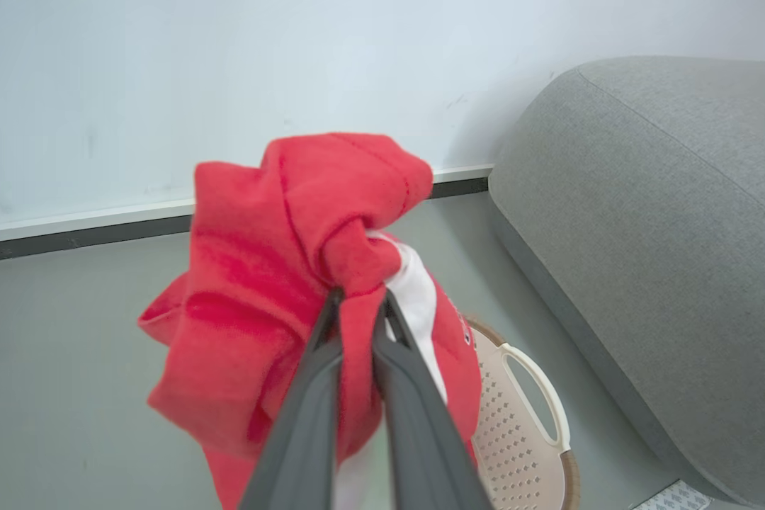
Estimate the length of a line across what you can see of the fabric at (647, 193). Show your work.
True size ≈ 50.0 cm
Endpoints: (647, 57), (647, 441)
Apparent size = 441 − 57 = 384 px
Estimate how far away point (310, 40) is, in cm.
46.5
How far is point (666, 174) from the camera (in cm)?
35.6
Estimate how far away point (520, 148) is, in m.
0.53
